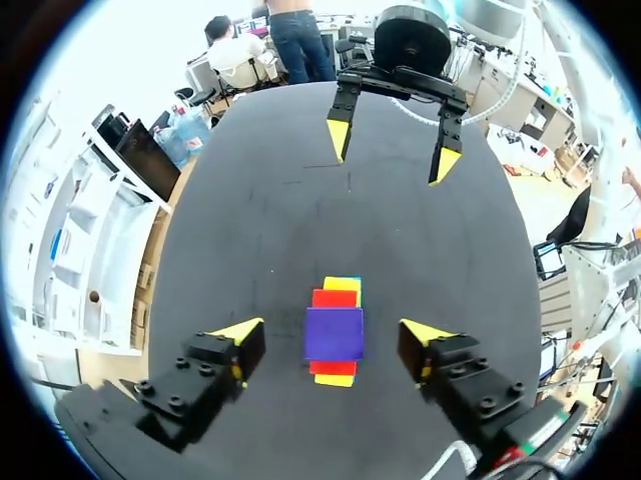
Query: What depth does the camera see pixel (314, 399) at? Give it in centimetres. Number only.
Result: 21.0
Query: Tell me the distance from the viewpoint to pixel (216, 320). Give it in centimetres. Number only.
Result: 25.7
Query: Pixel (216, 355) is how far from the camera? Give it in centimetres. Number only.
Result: 6.5
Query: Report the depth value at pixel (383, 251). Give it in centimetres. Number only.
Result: 28.0
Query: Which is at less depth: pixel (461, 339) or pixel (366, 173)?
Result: pixel (461, 339)
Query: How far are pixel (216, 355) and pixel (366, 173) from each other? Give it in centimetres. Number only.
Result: 32.9
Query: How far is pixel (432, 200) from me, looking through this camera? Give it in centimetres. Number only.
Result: 30.5
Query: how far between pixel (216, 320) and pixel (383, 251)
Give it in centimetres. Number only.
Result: 25.5
